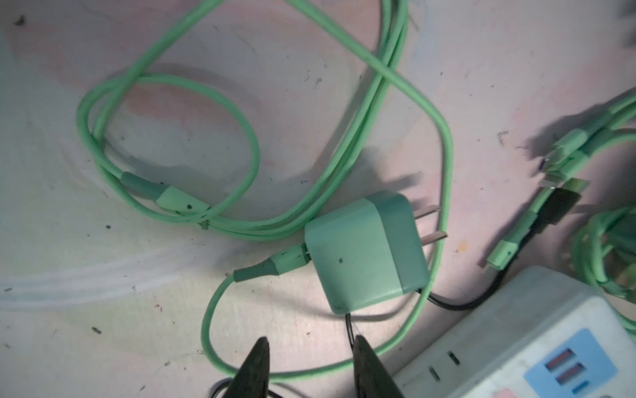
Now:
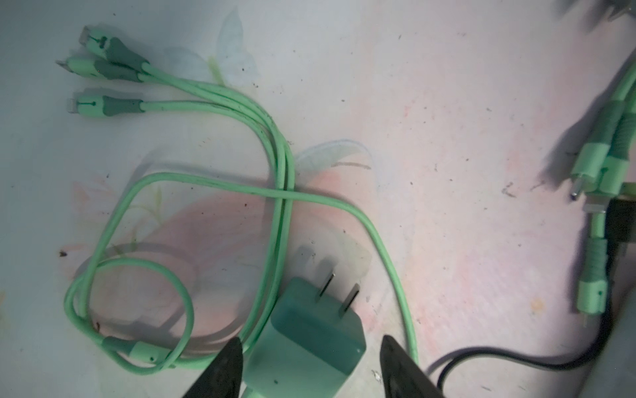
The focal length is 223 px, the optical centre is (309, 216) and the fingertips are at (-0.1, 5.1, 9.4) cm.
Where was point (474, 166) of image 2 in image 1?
[493, 97]
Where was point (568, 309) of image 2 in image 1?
[478, 261]
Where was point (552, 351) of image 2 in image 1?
[450, 290]
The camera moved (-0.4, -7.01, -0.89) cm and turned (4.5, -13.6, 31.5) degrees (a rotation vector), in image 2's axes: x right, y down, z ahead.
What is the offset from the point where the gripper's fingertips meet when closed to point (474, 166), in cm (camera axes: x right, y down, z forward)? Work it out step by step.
In image 1: (493, 97)
Lens distortion: small
Corrected for the turn = (493, 97) rotated by (-4.5, 13.6, -31.5) degrees = (476, -7)
Disparity in y = -7 − 166 = -173 px
Pixels from centre = -7 − 216 = -223 px
Depth = (focal length × move down − pixels from centre × move ahead) / disparity = (223 × (-7.01) − (-223) × (-0.89)) / (-173) = (-1563.23 − 198.47) / (-173) = -1761.7 / (-173) = 10.2 cm
Right of the camera = (x − centre x) × depth / focal length = (474 − 309) × 10.2 / 223 = 7.5 cm
Down from the camera = (y − centre y) × depth / focal length = (166 − 216) × 10.2 / 223 = -2.3 cm
Offset = (right, down, depth) − fingertips = (7.5, -2.3, 10.2) − (-0.1, 5.1, 9.4) = (7.6, -7.4, 0.8) cm
Would closing now pinch that exact spot? no
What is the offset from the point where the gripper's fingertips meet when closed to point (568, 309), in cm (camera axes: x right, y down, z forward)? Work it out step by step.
In image 1: (478, 261)
Lens distortion: small
Corrected for the turn = (478, 261) rotated by (-4.5, 13.6, -31.5) degrees = (584, 155)
Disparity in y = 155 − 309 = -154 px
Pixels from centre = 155 − 216 = -61 px
Depth = (focal length × move down − pixels from centre × move ahead) / disparity = (223 × (-7.01) − (-61) × (-0.89)) / (-154) = (-1563.23 − 54.29) / (-154) = -1617.52 / (-154) = 10.5 cm
Right of the camera ≈ 12.3 cm
Down from the camera ≈ 4.0 cm
Offset = (right, down, depth) − fingertips = (12.3, 4.0, 10.5) − (-0.1, 5.1, 9.4) = (12.4, -1.1, 1.1) cm
Would closing now pinch that exact spot? no
